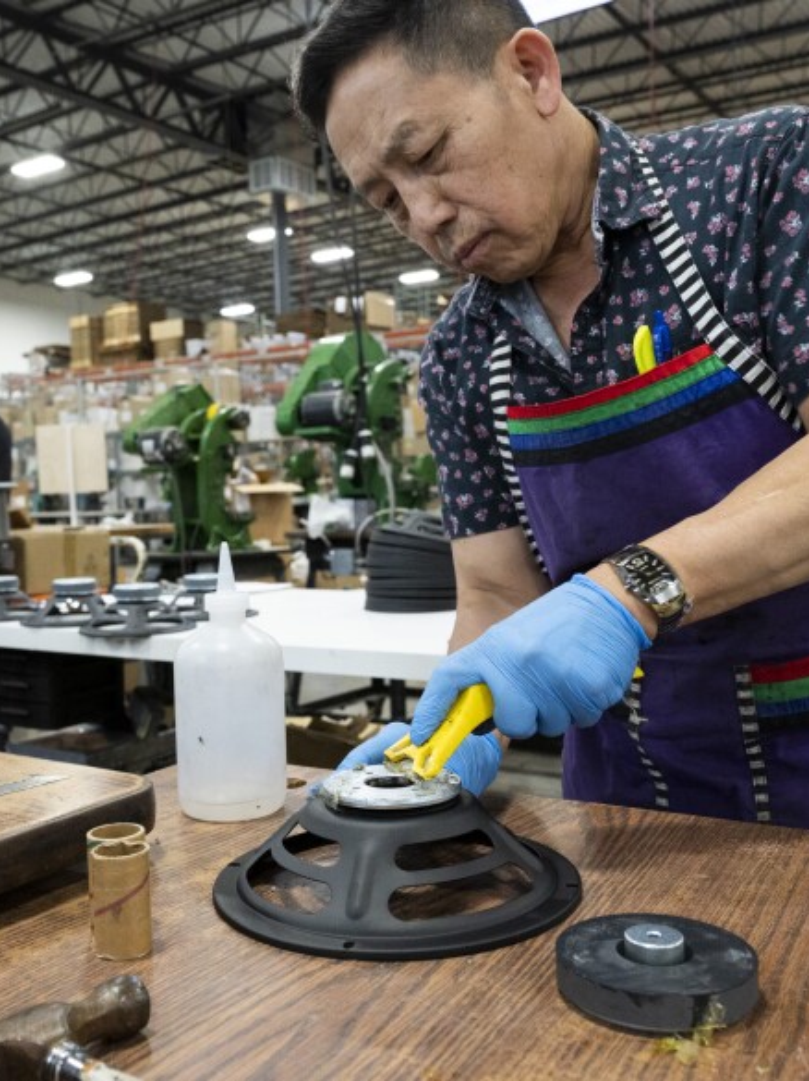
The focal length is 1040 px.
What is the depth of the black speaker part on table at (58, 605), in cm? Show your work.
Edge pixels: (30, 613), (102, 610)
Real span ≈ 17.4 cm
Span in the image = √((102 − 30)² + (613 − 610)²) = 72 px
Distance from the camera = focal length × real span ÷ span in the image = 1040 × 17.4 ÷ 72 = 251.3 cm
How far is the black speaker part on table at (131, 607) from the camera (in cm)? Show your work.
Edge pixels: (80, 626), (195, 619)
Real span ≈ 25.3 cm
Span in the image = √((195 − 80)² + (626 − 619)²) = 115 px
Distance from the camera = focal length × real span ÷ span in the image = 1040 × 25.3 ÷ 115 = 228.8 cm
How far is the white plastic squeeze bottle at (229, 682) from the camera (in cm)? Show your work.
Edge pixels: (225, 543), (232, 823)
Real span ≈ 25.8 cm
Span in the image = √((232 − 225)² + (823 − 543)²) = 280 px
Distance from the camera = focal length × real span ÷ span in the image = 1040 × 25.8 ÷ 280 = 95.8 cm
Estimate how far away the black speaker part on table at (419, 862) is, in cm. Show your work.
Edge pixels: (211, 888), (583, 888)
Real span ≈ 25.7 cm
Span in the image = 583 − 211 = 372 px
Distance from the camera = focal length × real span ÷ span in the image = 1040 × 25.7 ÷ 372 = 71.8 cm
